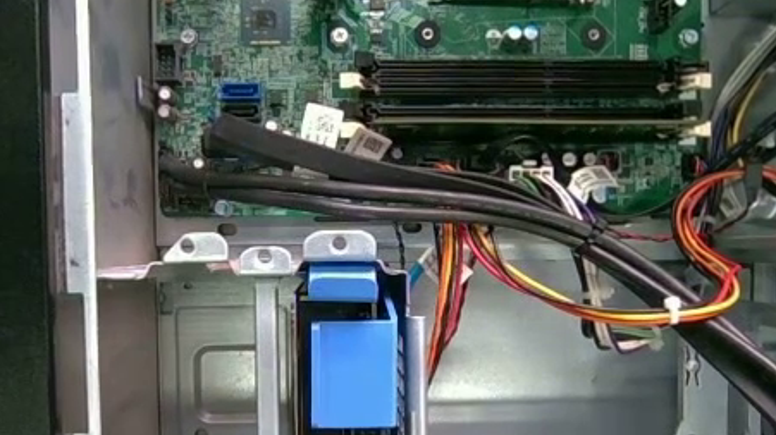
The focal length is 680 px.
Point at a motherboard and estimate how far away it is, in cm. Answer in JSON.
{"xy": [458, 7], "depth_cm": 30.0}
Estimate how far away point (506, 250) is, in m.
0.322
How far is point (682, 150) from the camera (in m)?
0.307
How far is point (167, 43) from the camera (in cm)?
29.3
